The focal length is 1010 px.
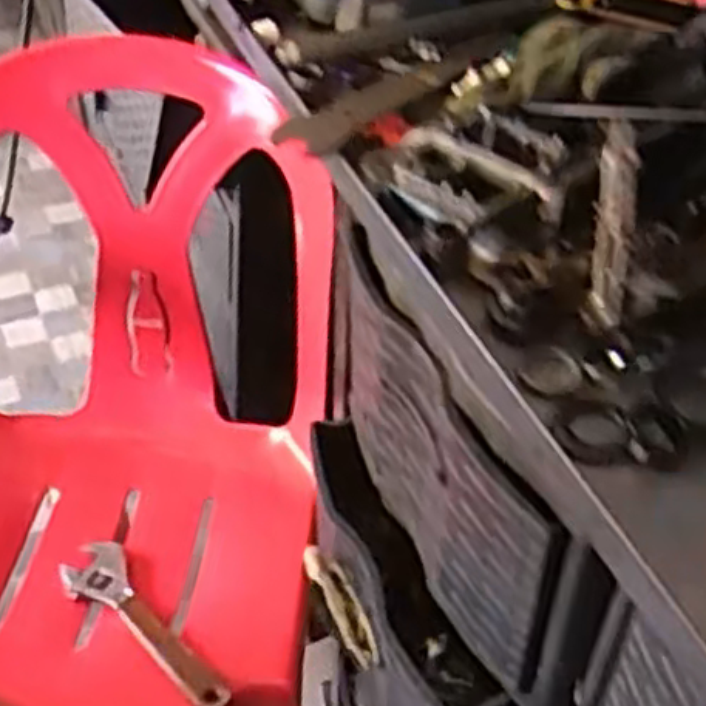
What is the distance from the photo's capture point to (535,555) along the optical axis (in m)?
0.576

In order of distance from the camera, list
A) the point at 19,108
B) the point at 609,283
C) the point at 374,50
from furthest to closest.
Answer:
the point at 19,108, the point at 374,50, the point at 609,283

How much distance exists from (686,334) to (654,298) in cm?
4.4

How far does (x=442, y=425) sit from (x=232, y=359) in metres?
0.654

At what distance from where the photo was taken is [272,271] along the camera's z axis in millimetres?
1242

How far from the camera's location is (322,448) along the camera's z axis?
34.71 inches

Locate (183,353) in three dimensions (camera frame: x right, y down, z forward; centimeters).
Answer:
(-17.4, -0.1, 108.3)

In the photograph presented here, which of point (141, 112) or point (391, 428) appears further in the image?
point (141, 112)

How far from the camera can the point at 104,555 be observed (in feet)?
3.277

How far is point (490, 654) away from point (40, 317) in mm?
1296

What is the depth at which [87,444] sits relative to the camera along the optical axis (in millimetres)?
1070

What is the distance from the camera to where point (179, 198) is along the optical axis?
1.042 m

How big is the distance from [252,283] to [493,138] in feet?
2.031

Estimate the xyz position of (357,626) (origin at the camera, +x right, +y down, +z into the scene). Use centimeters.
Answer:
(0.5, 20.9, 79.5)

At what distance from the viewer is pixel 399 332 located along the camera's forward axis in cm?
67.3

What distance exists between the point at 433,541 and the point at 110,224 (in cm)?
51.4

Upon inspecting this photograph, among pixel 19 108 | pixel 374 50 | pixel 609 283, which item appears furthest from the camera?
pixel 19 108

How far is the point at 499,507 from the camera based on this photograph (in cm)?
59.1

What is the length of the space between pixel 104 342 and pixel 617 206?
70.2 centimetres

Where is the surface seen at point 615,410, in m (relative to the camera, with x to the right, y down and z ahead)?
(0.141, 0.031, 0.532)

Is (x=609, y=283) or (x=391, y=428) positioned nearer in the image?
(x=609, y=283)

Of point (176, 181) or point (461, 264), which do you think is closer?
point (461, 264)

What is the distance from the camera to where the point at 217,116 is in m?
0.973
